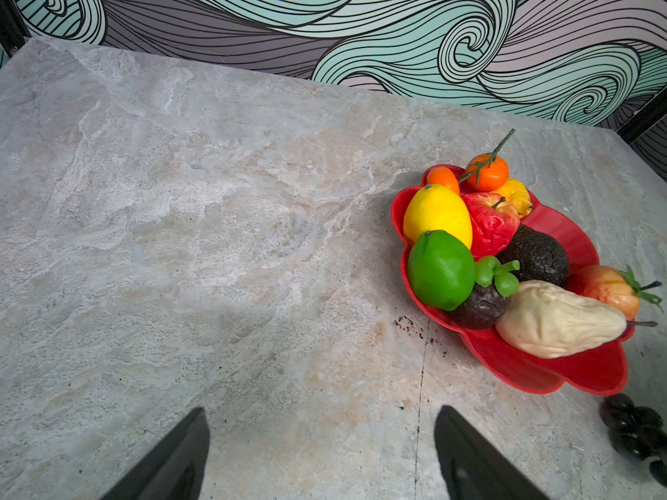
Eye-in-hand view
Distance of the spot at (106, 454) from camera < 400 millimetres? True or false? True
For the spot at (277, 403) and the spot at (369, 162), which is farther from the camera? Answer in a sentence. The spot at (369, 162) is further away.
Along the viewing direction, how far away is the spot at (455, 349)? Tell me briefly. About 279 millimetres.
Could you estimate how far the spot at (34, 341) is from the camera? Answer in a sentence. The spot at (34, 341) sits about 201 millimetres away.
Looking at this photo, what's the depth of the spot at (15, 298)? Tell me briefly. Roughly 213 millimetres.
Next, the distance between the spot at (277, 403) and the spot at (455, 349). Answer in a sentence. It's about 177 millimetres.
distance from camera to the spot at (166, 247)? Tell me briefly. Somewhere near 266 millimetres.
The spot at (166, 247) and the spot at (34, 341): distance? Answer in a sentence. They're about 113 millimetres apart.
